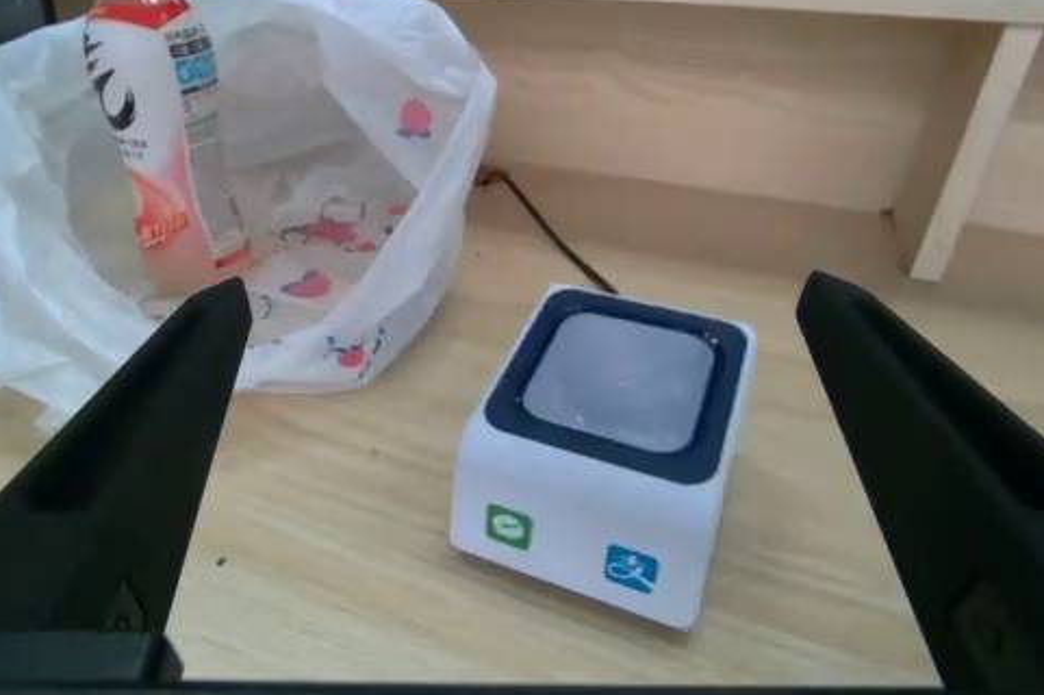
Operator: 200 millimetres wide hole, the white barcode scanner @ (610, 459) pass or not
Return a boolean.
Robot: true
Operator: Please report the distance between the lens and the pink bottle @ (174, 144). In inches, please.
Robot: 16.0 inches.
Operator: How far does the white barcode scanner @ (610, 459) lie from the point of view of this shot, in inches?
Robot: Roughly 10.1 inches from the viewpoint.
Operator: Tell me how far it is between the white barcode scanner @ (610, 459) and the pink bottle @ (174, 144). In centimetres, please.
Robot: Roughly 30.7 centimetres in a straight line.
